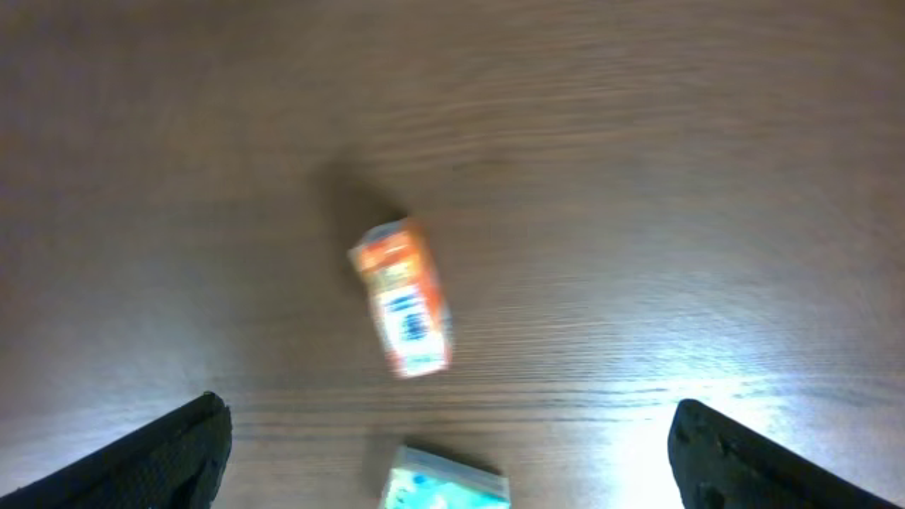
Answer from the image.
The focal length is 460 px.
[INFO] the orange-and-white box at (390, 256) sideways correction: Left 3 centimeters
[INFO] camera range to the orange-and-white box at (390, 256): 22 centimeters
